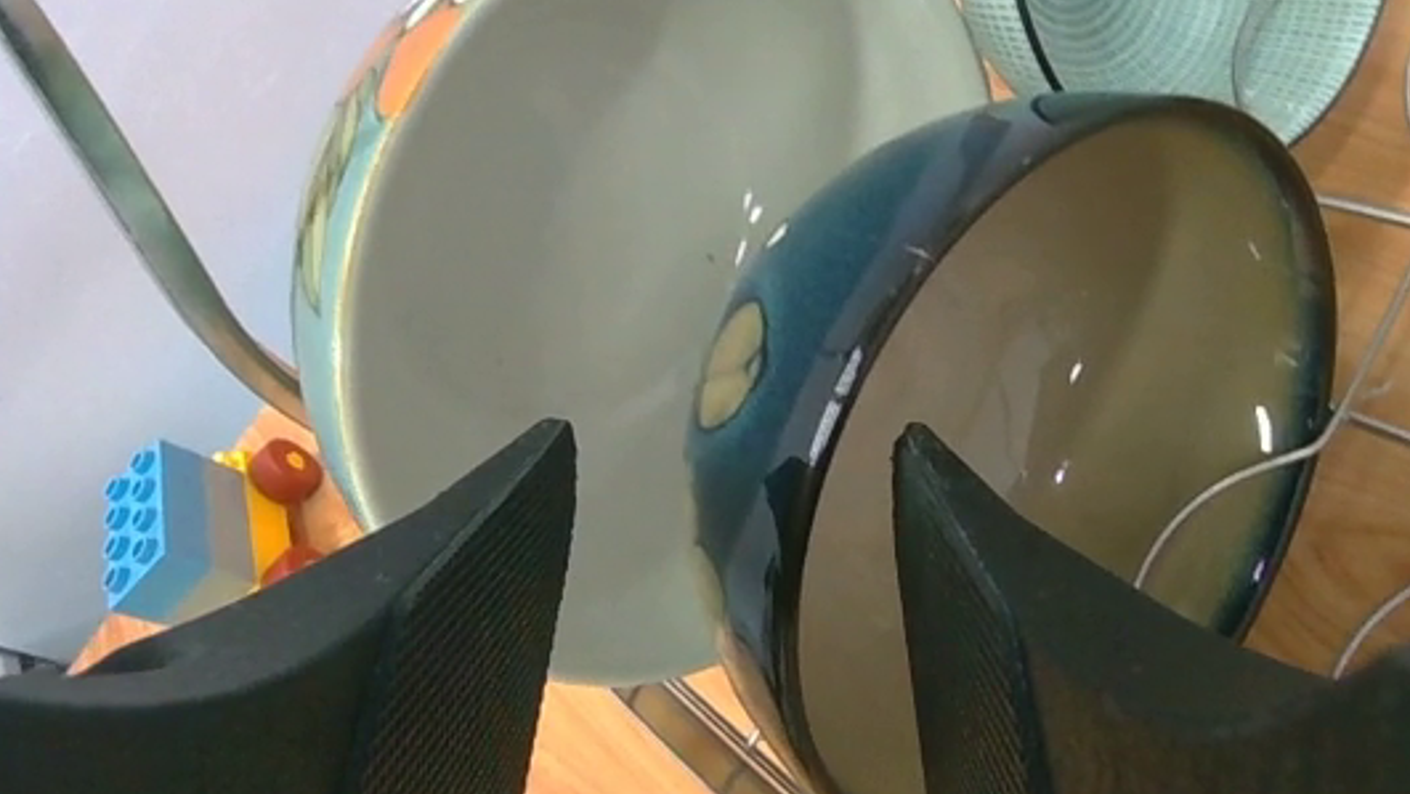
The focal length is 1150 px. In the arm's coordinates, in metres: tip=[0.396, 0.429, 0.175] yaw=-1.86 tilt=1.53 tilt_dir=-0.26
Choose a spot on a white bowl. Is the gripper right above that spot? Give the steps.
White bowl: pixel (699, 35)
Going straight down, the gripper lands at: (731, 445)
Offset right in the picture ≈ -0.027 m
Offset up in the picture ≈ 0.120 m
Picture right, in the arm's axes = (cos(yaw), sin(yaw)) = (cos(-1.86), sin(-1.86)) = (-0.285, -0.958)
Picture up, in the arm's axes = (-sin(yaw), cos(yaw)) = (0.958, -0.285)
Move = offset right × picture right + offset up × picture up = -0.027 × (-0.285, -0.958) + 0.120 × (0.958, -0.285) = (0.123, -0.008) m
Target = tip + move = (0.396, 0.429) + (0.123, -0.008) = (0.519, 0.421) m
Distance to move = √(0.123² + (-0.008)²) = 0.123 m
Lined up (within 0.02 m)? 0.123 ≥ 0.02, so no
